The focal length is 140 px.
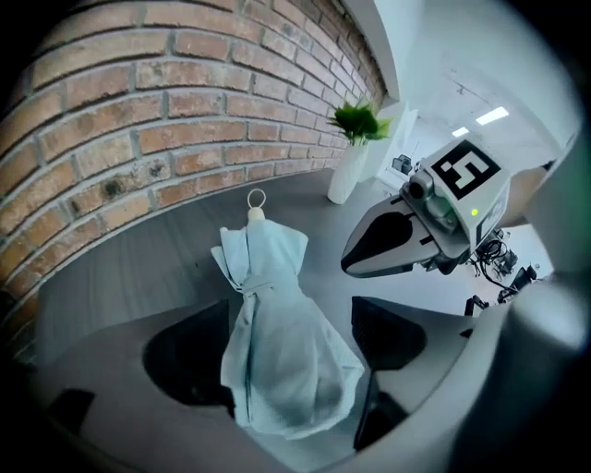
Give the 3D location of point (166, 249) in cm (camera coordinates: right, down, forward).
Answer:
(-22.1, 2.7, 18.7)

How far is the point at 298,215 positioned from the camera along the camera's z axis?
34.0cm

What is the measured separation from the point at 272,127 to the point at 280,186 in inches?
7.19

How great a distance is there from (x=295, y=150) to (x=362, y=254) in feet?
1.57

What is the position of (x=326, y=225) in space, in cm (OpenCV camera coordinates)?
(7.6, -2.1, 33.7)

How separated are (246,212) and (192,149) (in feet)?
0.61

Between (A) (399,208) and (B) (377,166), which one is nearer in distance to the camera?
(A) (399,208)

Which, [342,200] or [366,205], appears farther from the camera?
[366,205]

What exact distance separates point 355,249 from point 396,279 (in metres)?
0.20

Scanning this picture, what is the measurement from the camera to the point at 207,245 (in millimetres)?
218

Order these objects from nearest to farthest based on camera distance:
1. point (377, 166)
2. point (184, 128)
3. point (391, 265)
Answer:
point (391, 265), point (184, 128), point (377, 166)

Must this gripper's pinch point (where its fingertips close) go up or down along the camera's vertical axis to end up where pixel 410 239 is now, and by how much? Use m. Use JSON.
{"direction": "up", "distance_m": 0.048}

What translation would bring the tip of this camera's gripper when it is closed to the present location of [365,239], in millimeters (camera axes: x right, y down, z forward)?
(76, -47, 48)

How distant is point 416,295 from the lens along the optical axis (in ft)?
0.78

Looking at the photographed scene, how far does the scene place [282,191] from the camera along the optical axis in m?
0.41

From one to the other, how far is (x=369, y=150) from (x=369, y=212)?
1293 millimetres

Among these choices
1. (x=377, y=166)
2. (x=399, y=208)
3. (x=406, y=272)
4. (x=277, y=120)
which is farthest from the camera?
(x=377, y=166)

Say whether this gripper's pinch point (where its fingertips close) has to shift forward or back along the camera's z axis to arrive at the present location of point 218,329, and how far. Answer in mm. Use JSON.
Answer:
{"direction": "back", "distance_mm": 52}

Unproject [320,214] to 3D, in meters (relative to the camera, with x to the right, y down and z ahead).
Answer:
(0.068, -0.053, 0.368)

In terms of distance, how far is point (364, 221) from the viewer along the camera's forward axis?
0.17 metres

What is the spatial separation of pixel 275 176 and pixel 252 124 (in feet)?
0.67

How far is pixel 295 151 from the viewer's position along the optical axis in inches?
19.03

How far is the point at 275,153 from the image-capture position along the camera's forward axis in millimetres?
417

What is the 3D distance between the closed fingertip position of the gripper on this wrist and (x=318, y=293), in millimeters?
105

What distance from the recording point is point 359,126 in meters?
0.26

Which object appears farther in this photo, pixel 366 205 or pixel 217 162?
pixel 366 205

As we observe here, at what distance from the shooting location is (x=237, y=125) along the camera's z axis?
0.883 feet
